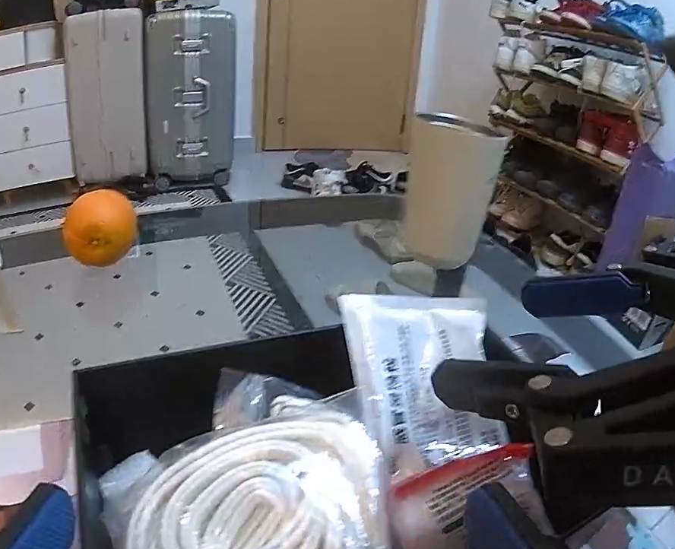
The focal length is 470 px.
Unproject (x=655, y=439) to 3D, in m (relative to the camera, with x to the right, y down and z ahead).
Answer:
(0.079, 0.035, 0.089)

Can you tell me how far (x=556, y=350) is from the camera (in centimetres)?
32.7

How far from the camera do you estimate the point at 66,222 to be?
325 millimetres

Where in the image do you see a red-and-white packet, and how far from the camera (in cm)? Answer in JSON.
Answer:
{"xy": [448, 492], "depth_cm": 14.1}

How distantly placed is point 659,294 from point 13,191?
6.559 ft

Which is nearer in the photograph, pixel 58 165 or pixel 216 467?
pixel 216 467

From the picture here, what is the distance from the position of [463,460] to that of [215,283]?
0.835 feet

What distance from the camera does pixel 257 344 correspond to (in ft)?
0.57

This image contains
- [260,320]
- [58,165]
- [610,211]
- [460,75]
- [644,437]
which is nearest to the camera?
[644,437]

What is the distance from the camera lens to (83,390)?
142 mm

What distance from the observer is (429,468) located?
0.533ft

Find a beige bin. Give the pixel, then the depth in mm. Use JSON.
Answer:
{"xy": [451, 188], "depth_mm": 378}

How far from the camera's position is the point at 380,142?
263.8cm

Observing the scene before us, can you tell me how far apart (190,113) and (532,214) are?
4.458ft

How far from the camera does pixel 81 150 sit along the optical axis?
1556 millimetres

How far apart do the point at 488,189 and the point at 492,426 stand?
0.25 metres

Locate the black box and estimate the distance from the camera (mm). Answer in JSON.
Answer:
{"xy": [197, 370], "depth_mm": 164}

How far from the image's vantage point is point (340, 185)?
174.5 cm

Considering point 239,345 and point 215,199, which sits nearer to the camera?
point 239,345

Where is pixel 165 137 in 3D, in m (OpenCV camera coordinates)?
(-0.639, -0.548, 1.664)
